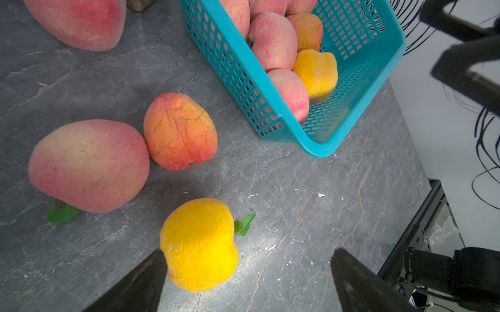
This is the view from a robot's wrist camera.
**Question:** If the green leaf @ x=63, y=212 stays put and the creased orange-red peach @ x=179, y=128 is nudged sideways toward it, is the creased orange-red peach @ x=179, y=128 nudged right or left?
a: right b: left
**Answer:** b

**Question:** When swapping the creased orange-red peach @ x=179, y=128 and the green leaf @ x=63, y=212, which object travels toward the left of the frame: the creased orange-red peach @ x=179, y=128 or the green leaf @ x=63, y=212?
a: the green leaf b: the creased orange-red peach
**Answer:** b

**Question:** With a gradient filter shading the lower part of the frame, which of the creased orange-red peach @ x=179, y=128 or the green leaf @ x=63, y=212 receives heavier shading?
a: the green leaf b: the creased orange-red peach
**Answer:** a

